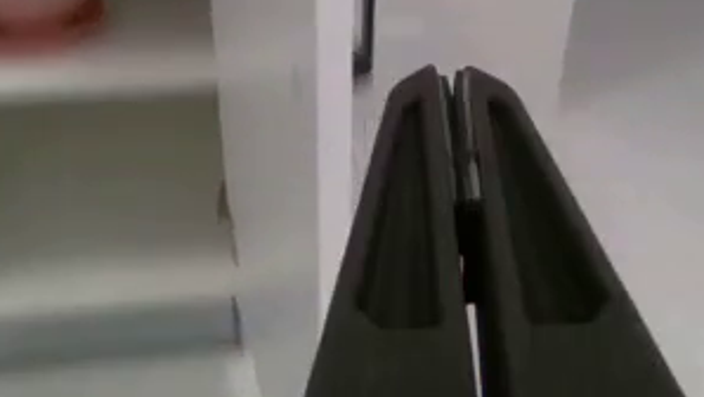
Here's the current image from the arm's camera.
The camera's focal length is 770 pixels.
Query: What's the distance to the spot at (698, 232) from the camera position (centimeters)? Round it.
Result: 116
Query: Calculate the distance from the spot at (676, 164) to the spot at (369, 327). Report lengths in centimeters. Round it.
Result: 133
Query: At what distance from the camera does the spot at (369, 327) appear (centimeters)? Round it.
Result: 8
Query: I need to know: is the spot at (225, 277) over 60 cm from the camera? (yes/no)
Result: Yes
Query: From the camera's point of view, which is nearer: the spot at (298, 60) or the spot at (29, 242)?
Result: spot at (298, 60)
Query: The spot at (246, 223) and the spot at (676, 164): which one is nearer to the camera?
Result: spot at (246, 223)
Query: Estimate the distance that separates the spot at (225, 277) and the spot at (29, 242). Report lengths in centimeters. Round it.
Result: 25
